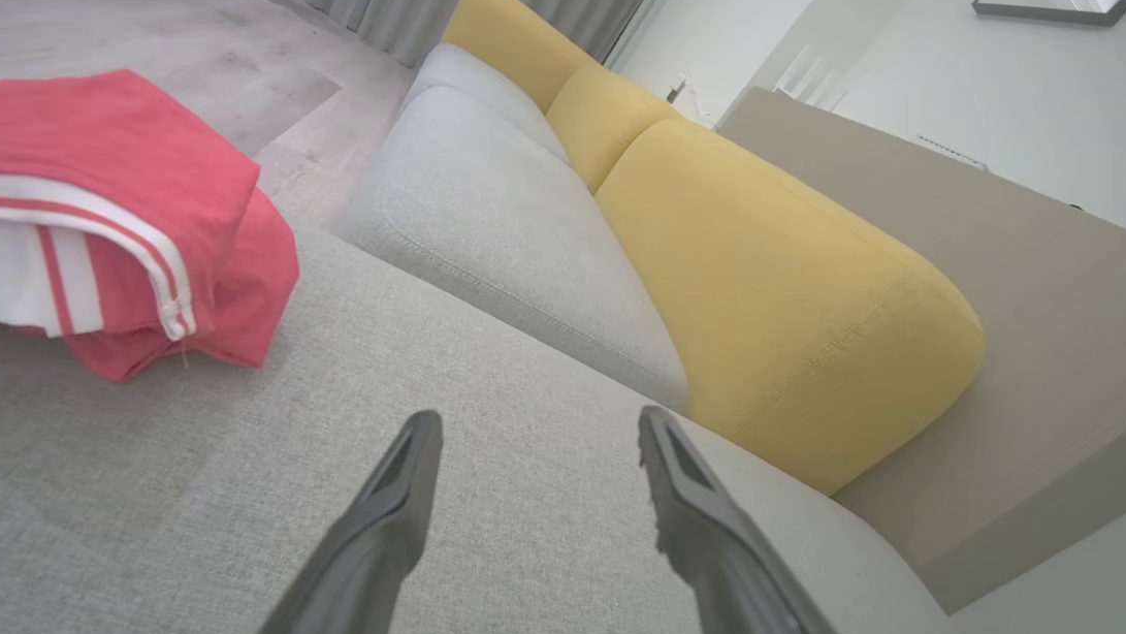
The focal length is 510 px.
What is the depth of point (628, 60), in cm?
287.6
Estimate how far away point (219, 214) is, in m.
0.193
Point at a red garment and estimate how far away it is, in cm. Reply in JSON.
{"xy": [79, 222], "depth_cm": 15.5}
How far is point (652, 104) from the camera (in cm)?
163.5
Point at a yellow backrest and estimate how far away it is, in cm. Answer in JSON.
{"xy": [823, 328], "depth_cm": 70.9}
